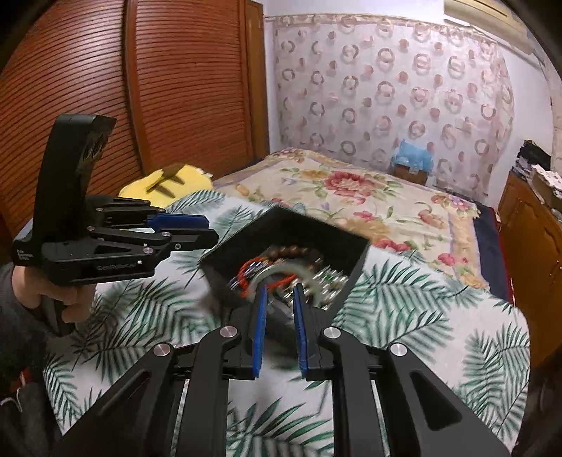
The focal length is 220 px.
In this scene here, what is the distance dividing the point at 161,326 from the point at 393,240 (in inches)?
29.22

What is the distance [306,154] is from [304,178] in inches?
12.18

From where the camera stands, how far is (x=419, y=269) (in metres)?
0.24

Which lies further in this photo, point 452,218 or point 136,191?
point 452,218

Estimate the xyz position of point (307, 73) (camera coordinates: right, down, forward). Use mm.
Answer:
(261, -1550, 1619)

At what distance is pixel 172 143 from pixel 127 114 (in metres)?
0.27

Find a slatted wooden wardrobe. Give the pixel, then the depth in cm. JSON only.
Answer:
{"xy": [140, 88], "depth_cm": 58.0}

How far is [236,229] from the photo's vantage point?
33.3 cm

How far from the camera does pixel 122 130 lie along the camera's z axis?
63.6 centimetres

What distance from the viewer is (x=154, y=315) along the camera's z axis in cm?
21.2

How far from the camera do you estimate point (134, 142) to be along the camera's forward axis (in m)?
0.70

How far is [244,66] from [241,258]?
127.0 centimetres

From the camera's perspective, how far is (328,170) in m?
1.21

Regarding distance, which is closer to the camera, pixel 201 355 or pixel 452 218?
pixel 201 355

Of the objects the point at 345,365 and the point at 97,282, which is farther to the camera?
the point at 97,282

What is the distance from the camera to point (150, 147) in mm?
752

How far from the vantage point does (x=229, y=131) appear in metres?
1.12

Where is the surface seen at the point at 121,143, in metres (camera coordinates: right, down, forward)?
(-0.657, -0.386, 0.653)
